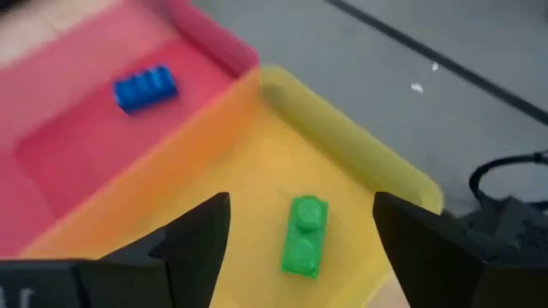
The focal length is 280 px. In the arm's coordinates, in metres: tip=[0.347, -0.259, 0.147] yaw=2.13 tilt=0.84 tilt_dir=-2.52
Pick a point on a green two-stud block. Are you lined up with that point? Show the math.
Green two-stud block: pixel (301, 257)
Spot straight below the gripper: (299, 247)
Gap right in the image: about 0.002 m
Gap up in the image: about -0.007 m
Image right, in the arm's axes = (cos(yaw), sin(yaw)) = (cos(2.13), sin(2.13)) = (-0.531, 0.848)
Image up, in the arm's axes = (-sin(yaw), cos(yaw)) = (-0.848, -0.531)
Move = gap right * image right + gap up * image up = 0.002 * (-0.531, 0.848) + (-0.007) * (-0.848, -0.531) = (0.005, 0.005) m
Target = tip + move = (0.347, -0.259) + (0.005, 0.005) = (0.352, -0.254) m
Distance to move = sqrt(0.005^2 + 0.005^2) = 0.007 m
Lined up (within 0.02 m)? 0.007 < 0.02, so yes
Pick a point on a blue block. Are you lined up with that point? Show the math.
Blue block: pixel (149, 88)
Spot straight below the gripper: (299, 247)
Gap right in the image: about -0.156 m
Gap up in the image: about 0.168 m
Image right, in the arm's axes = (cos(yaw), sin(yaw)) = (cos(2.13), sin(2.13)) = (-0.531, 0.848)
Image up, in the arm's axes = (-sin(yaw), cos(yaw)) = (-0.848, -0.531)
Move = gap right * image right + gap up * image up = -0.156 * (-0.531, 0.848) + 0.168 * (-0.848, -0.531) = (-0.060, -0.221) m
Target = tip + move = (0.347, -0.259) + (-0.060, -0.221) = (0.287, -0.480) m
Distance to move = sqrt((-0.060)^2 + (-0.221)^2) = 0.229 m
Lined up (within 0.02 m)? 0.229 >= 0.02, so no
